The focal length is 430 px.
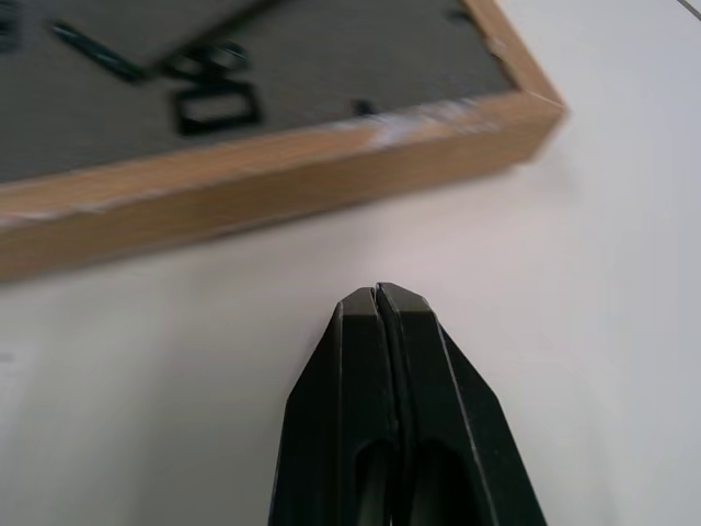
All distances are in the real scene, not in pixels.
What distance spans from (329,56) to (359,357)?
0.09 meters

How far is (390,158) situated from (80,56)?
8.4 cm

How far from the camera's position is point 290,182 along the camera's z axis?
9.9 centimetres

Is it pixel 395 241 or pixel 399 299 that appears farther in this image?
pixel 395 241

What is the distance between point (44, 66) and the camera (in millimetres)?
106

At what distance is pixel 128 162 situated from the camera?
9.3cm

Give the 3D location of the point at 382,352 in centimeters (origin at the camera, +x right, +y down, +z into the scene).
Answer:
(0.6, 1.4, 6.8)

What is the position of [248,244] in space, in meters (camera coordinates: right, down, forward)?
(-0.025, -0.005, 0.110)

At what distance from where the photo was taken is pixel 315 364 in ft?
0.23

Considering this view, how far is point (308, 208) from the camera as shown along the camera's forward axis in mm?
109

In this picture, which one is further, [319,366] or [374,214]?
[374,214]

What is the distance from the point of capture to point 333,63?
11.3 centimetres

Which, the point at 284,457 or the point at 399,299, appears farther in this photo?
the point at 399,299

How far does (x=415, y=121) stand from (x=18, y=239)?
0.09 meters

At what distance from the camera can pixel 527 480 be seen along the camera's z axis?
0.180 feet

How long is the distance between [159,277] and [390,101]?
0.07m

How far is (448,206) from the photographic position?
12.2cm

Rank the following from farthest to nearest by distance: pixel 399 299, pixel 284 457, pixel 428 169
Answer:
pixel 428 169
pixel 399 299
pixel 284 457

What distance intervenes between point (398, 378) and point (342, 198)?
5.7 cm

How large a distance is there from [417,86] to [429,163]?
0.02m

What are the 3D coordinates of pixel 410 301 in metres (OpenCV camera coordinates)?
(0.012, 0.007, 0.079)

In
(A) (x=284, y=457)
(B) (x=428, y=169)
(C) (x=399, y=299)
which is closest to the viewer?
(A) (x=284, y=457)

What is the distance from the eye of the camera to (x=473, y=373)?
0.221ft
